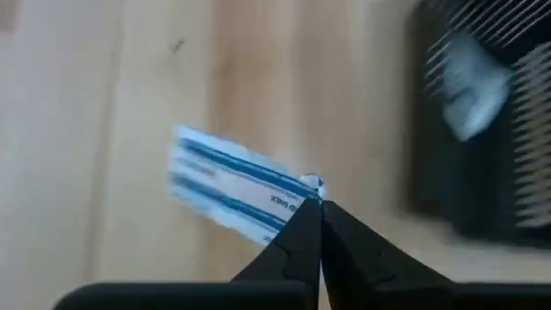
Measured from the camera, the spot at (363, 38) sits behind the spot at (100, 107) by 1.7 inches.
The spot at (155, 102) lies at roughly 6.4 inches from the camera.
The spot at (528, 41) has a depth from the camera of 8.2 inches.
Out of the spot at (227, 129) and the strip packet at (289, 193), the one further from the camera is the spot at (227, 129).
